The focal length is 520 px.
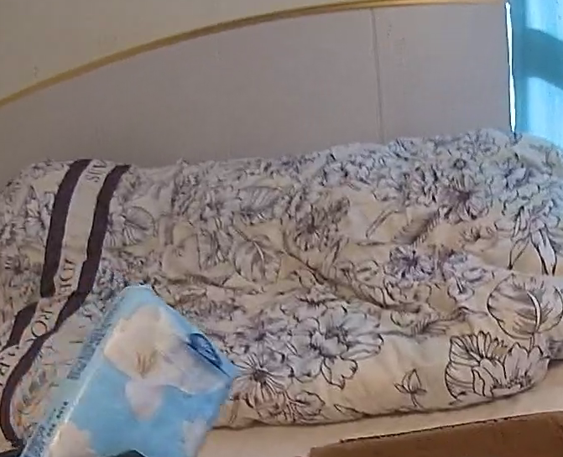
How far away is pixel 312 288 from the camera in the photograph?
770 mm

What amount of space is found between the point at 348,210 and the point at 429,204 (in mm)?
126

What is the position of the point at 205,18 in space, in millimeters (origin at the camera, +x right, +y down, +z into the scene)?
(-222, -557, 1286)

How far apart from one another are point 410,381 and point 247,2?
1064 millimetres

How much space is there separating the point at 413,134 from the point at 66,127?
97.2cm

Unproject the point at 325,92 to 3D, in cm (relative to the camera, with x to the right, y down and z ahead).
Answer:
(9.4, -34.3, 127.5)

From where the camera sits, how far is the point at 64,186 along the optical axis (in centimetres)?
107.8

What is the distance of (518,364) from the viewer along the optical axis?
1.701 ft

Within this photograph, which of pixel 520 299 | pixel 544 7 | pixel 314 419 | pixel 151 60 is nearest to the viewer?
pixel 520 299

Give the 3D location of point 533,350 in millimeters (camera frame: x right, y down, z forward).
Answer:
(278, 130, 516)

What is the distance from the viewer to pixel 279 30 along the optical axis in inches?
49.37

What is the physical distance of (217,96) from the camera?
1.33 meters

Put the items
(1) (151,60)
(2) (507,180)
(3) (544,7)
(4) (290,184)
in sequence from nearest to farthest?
(2) (507,180) < (4) (290,184) < (3) (544,7) < (1) (151,60)

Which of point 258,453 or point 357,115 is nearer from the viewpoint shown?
point 258,453

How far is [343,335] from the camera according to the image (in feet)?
2.06

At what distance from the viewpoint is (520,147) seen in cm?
82.8

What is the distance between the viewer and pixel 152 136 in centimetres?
138.5

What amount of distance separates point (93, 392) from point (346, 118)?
1207 millimetres

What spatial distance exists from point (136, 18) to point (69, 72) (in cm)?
25.1

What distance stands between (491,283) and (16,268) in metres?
0.91

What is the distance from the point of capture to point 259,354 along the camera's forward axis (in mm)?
645

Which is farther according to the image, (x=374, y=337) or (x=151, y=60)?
(x=151, y=60)
